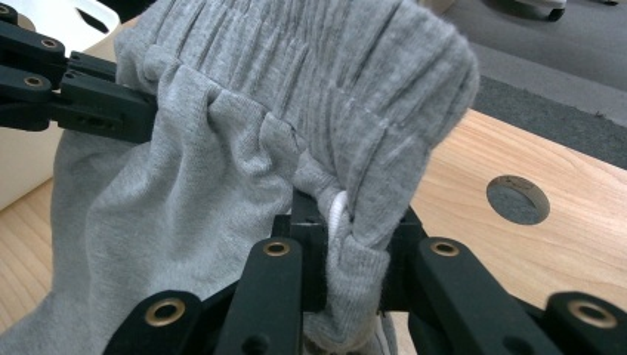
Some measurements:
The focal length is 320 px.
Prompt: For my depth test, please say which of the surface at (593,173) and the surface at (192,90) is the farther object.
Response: The surface at (593,173)

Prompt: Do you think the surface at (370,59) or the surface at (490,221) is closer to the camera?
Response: The surface at (370,59)

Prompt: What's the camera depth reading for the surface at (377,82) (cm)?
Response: About 7.2 centimetres

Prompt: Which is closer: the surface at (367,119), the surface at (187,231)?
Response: The surface at (367,119)

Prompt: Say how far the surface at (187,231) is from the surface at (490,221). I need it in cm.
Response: About 23.6 centimetres

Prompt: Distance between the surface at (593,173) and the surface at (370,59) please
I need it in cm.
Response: About 31.7 centimetres

